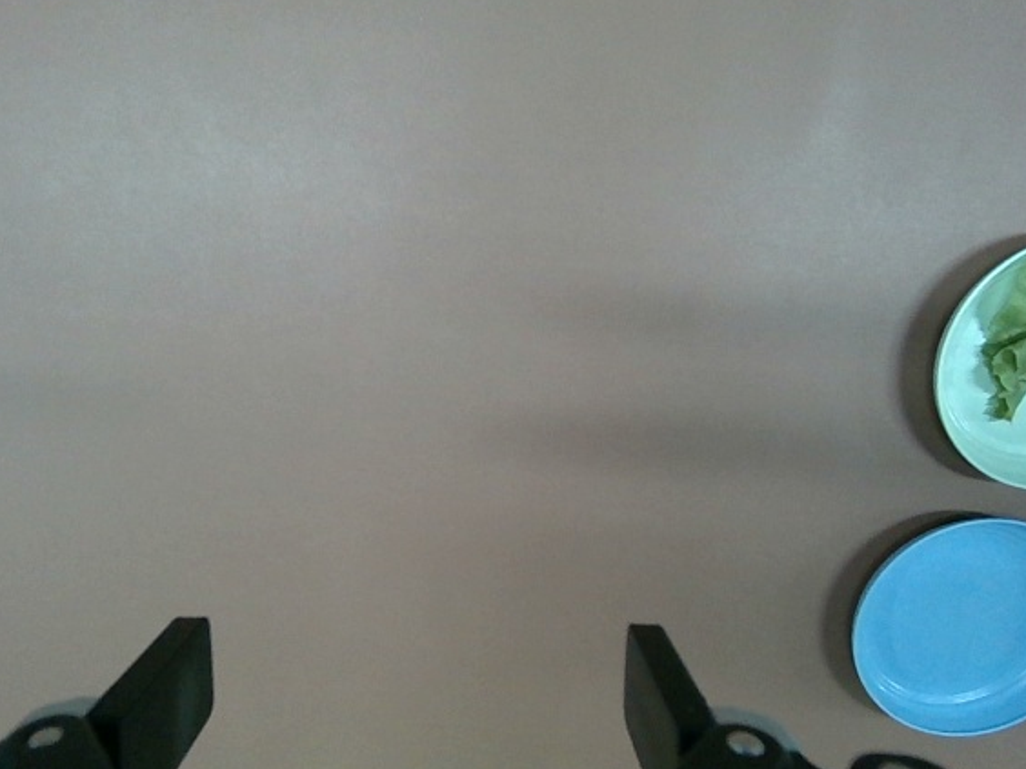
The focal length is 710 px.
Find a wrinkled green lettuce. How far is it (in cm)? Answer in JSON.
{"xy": [1010, 351], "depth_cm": 52.8}
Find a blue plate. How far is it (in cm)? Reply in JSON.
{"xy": [950, 611], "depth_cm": 58.5}
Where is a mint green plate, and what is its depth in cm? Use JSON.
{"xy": [1001, 448], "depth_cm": 54.8}
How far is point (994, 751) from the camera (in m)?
0.621
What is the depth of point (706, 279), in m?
0.536
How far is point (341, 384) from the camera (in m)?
0.554
